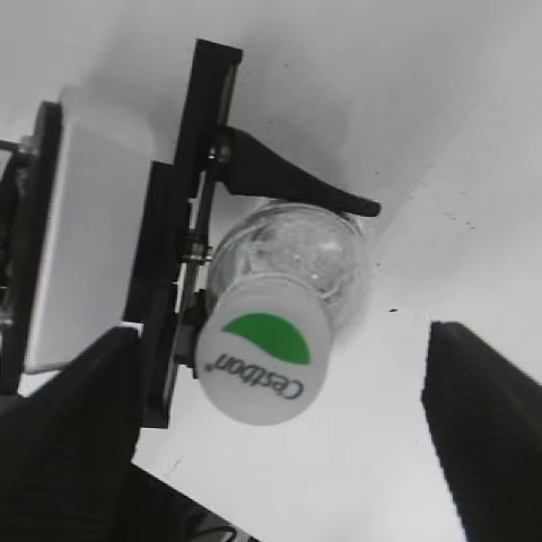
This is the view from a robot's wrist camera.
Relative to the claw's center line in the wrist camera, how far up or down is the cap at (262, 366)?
0.1 centimeters up

